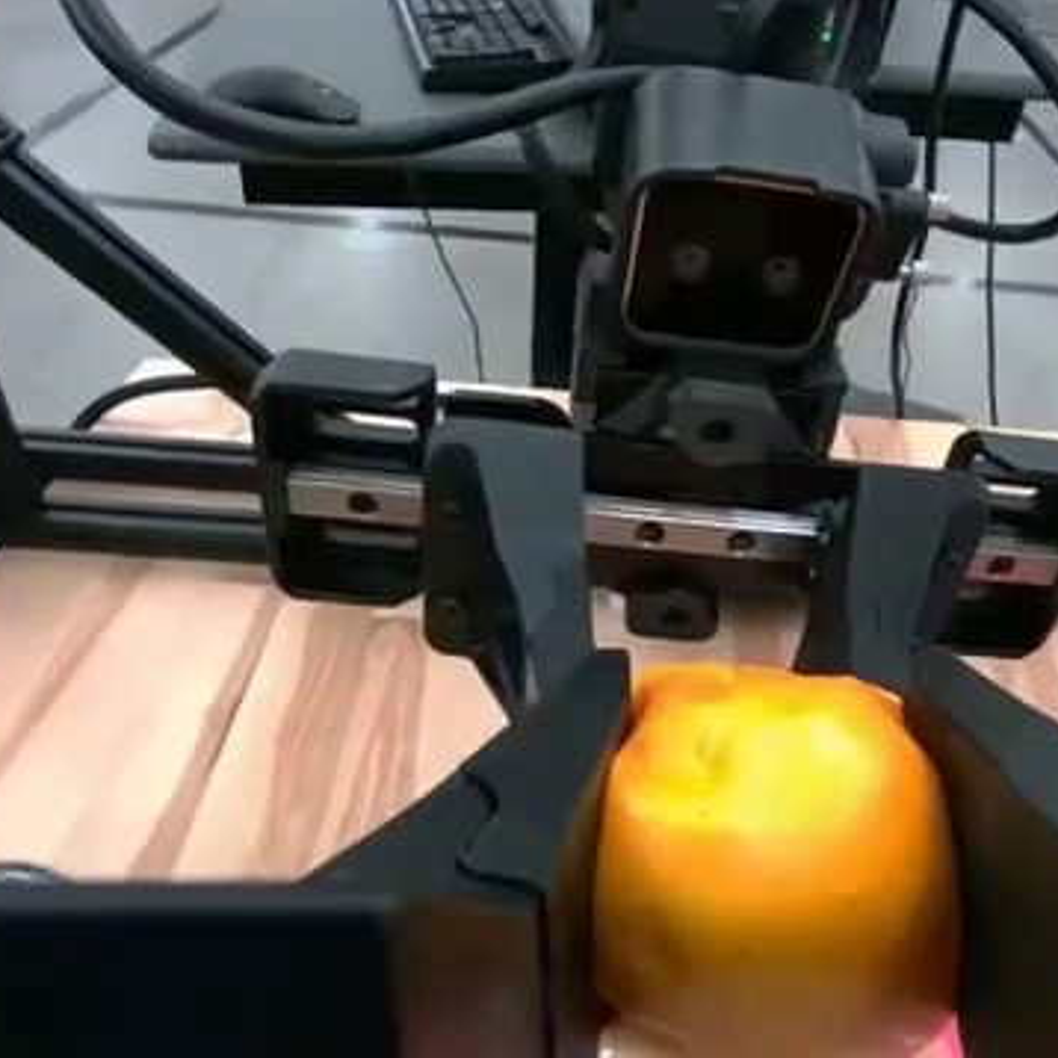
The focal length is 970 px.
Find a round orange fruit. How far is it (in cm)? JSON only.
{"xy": [775, 867], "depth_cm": 7.3}
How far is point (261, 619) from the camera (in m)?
0.446
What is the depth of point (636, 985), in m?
0.073
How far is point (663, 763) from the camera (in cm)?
8.0
